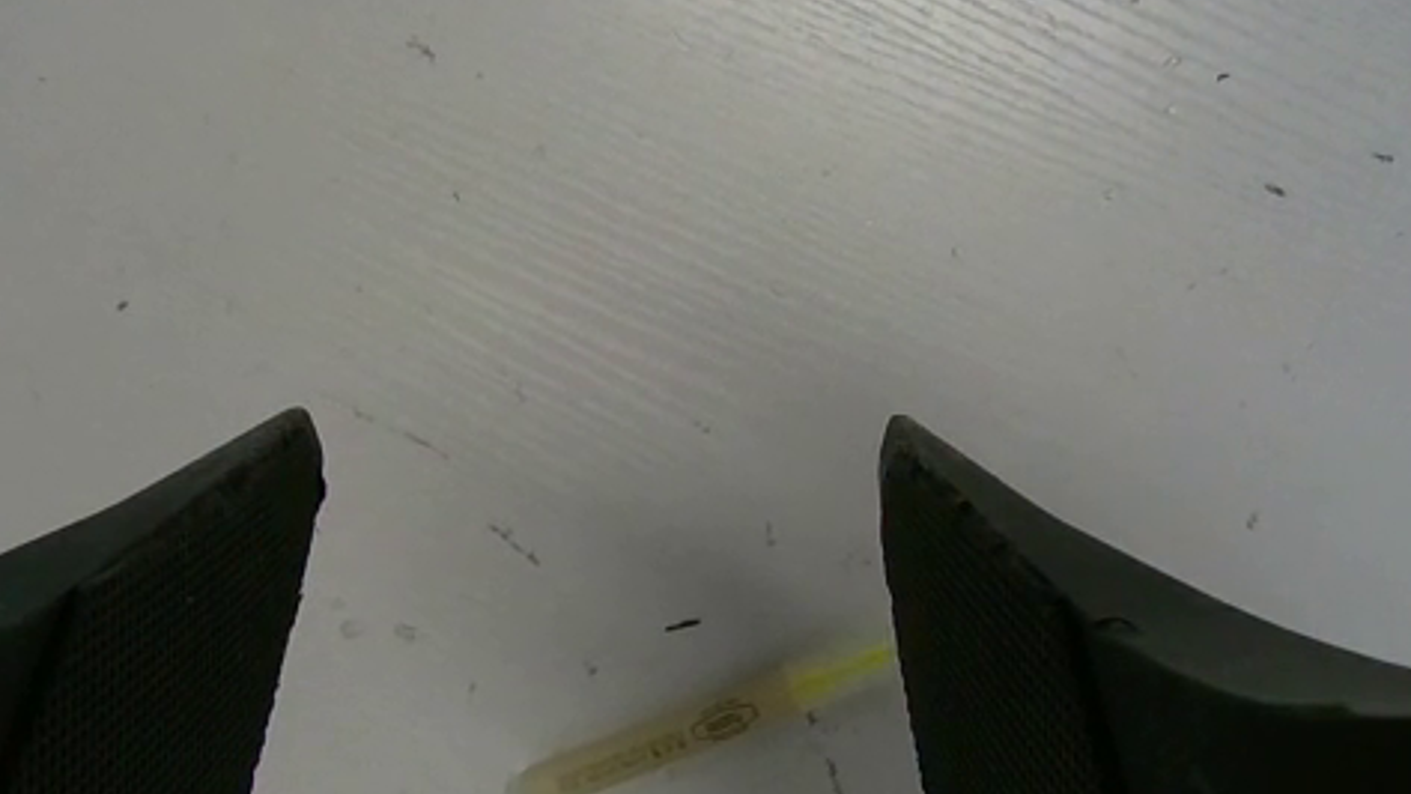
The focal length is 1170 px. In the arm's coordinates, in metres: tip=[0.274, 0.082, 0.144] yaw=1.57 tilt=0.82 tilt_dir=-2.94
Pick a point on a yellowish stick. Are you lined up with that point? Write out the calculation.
Yellowish stick: pixel (705, 729)
Spot straight below the gripper: (736, 329)
Offset right in the picture ≈ -0.006 m
Offset up in the picture ≈ -0.099 m
Picture right, in the arm's axes = (cos(yaw), sin(yaw)) = (cos(1.57), sin(1.57)) = (0.001, 1.000)
Picture up, in the arm's axes = (-sin(yaw), cos(yaw)) = (-1.000, 0.001)
Move = offset right × picture right + offset up × picture up = -0.006 × (0.001, 1.000) + (-0.099) × (-1.000, 0.001) = (0.099, -0.006) m
Target = tip + move = (0.274, 0.082) + (0.099, -0.006) = (0.373, 0.076) m
Length of the move = √(0.099² + (-0.006)²) = 0.099 m
Lined up (within 0.02 m)? 0.099 ≥ 0.02, so no
